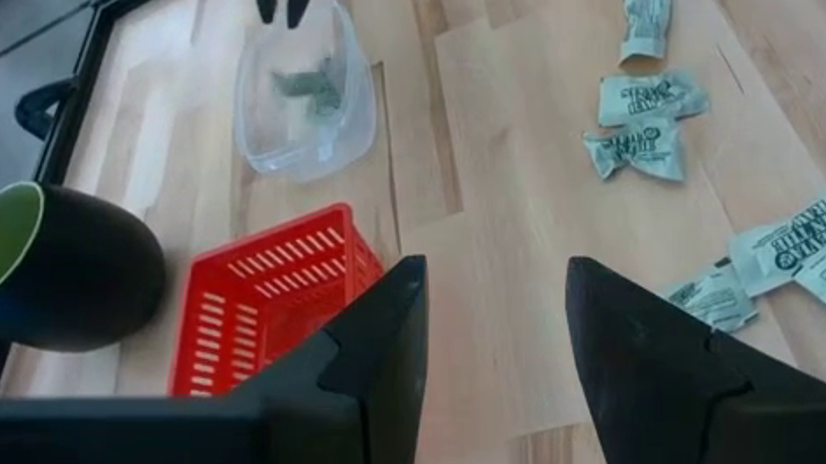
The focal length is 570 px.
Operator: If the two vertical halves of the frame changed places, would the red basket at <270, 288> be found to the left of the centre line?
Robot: no
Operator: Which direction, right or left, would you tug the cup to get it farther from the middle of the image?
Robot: left
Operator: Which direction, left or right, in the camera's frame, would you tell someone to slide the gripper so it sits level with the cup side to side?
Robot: left
